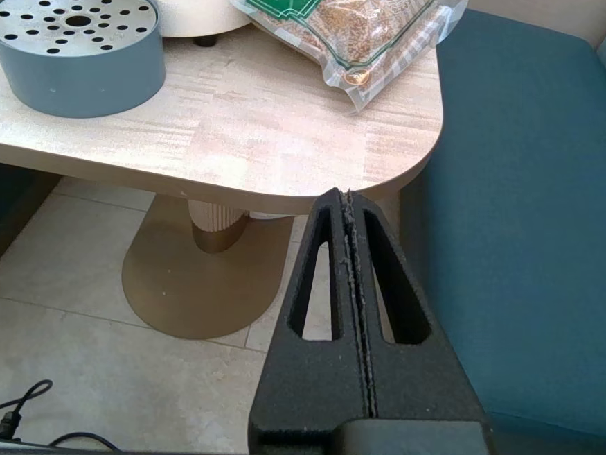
### Kindly provide the distance between the point at x=96, y=285 and the point at x=146, y=209. (in inches) Reply in plain English.
About 9.6 inches apart.

### closest to cam between the point at x=99, y=403 and the point at x=96, y=285? Reply in plain English.
The point at x=99, y=403 is the nearer one.

### Could you work out the distance between the point at x=1, y=431 and the point at x=71, y=253 in inches? Reply in plain English.
It comes to 16.4 inches.

### How far into the scene is the point at x=71, y=253, counting from the camera in inches? Reply in plain English.
42.5 inches or so.

### How far is the point at x=146, y=209 from where the picture was taken in inches? Reply in plain English.
46.7 inches, roughly.

